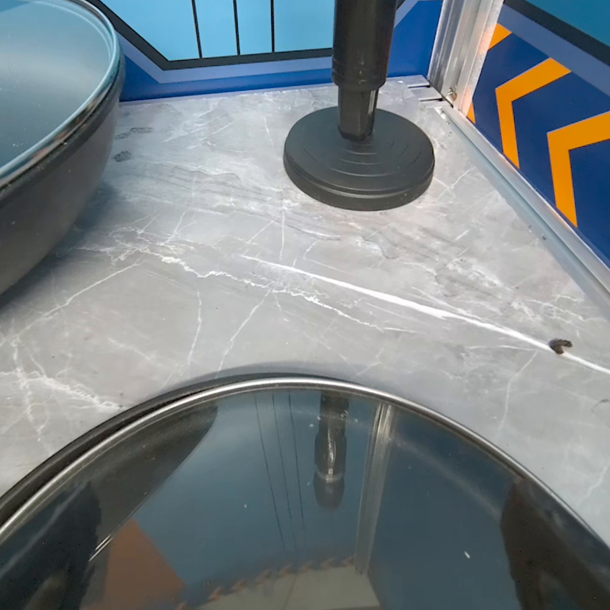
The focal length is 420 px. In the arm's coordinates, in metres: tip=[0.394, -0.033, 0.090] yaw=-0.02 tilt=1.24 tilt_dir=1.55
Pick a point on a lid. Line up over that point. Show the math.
Lid: pixel (291, 509)
Going straight down, the gripper lands at: (298, 577)
Offset right in the picture ≈ -0.003 m
Offset up in the picture ≈ 0.020 m
Picture right, in the arm's axes = (cos(yaw), sin(yaw)) = (cos(-0.02), sin(-0.02)) = (1.000, -0.020)
Picture up, in the arm's axes = (-sin(yaw), cos(yaw)) = (0.020, 1.000)
Move = offset right × picture right + offset up × picture up = -0.003 × (1.000, -0.020) + 0.020 × (0.020, 1.000) = (-0.003, 0.020) m
Target = tip + move = (0.394, -0.033) + (-0.003, 0.020) = (0.391, -0.013) m
Length of the move = √((-0.003)² + 0.020²) = 0.02022 m
Lined up before moving (within 0.02 m)? 0.02022 ≥ 0.02, so no
